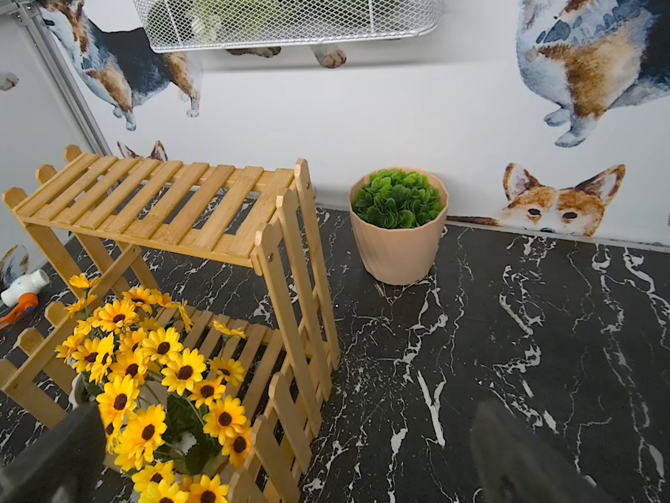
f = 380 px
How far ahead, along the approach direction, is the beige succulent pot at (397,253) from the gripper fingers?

0.374 metres.

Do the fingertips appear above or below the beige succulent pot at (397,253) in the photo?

Below.

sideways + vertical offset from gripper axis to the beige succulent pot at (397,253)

Right 0.144 metres, down 0.198 metres.

